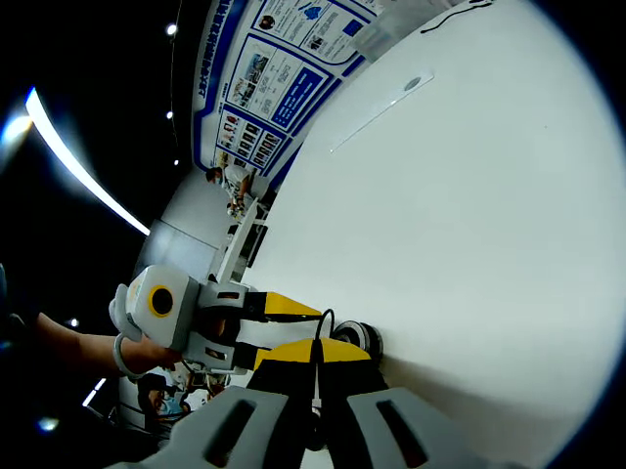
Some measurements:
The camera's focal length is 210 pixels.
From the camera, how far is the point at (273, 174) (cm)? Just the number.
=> 343.6
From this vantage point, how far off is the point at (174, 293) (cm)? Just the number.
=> 14.3
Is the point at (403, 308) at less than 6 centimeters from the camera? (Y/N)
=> N
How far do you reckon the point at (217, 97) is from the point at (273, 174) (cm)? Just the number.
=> 168.9
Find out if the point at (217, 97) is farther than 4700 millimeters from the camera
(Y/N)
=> N
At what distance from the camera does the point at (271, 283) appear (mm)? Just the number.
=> 399
